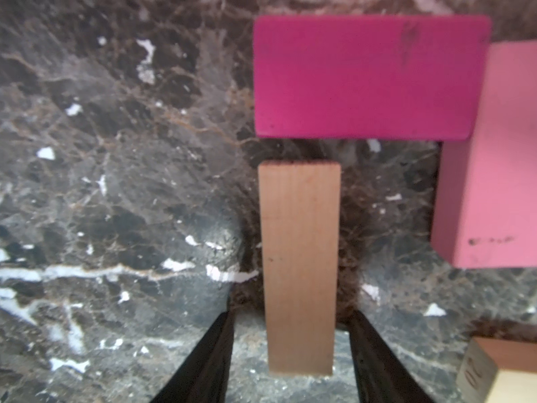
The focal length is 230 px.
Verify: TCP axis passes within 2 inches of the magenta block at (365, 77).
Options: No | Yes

No

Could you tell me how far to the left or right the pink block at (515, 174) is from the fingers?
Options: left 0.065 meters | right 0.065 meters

right 0.065 meters

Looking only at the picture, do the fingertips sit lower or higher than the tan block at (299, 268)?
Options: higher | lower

lower

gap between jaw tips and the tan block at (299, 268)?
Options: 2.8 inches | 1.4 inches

1.4 inches

